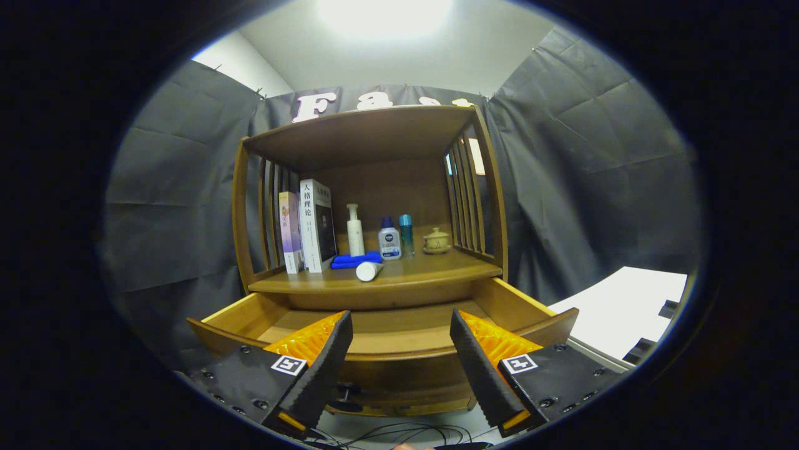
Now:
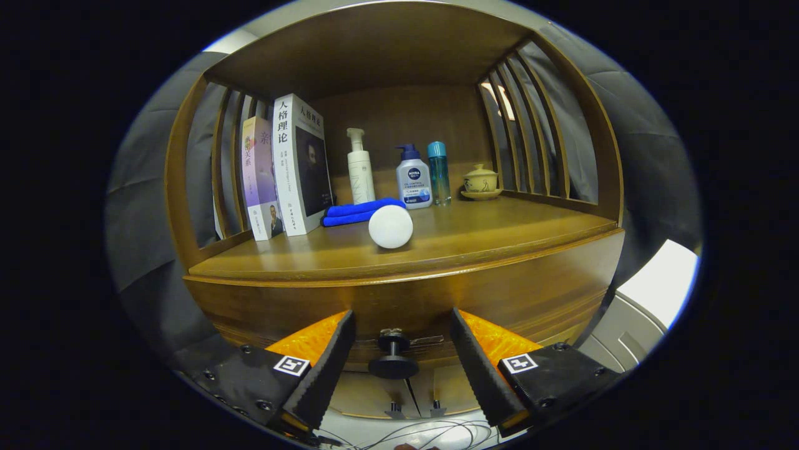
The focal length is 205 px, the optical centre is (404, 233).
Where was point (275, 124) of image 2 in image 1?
[302, 201]
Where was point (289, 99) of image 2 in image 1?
[310, 183]
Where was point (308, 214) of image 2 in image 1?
[322, 260]
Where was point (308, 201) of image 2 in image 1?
[322, 252]
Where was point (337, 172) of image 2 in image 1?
[339, 230]
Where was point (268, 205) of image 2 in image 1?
[296, 252]
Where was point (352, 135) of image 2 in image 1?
[350, 209]
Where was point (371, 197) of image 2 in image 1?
[361, 252]
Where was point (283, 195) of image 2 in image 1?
[307, 248]
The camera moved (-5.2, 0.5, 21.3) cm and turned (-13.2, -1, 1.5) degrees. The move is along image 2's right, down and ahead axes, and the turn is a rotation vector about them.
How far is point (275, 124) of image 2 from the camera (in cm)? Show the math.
In image 1: (302, 201)
Lens distortion: too large to triangulate
Estimated depth ≈ 22.3 cm
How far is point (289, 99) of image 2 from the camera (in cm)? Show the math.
In image 1: (310, 183)
Lens distortion: too large to triangulate
Estimated depth ≈ 21.2 cm
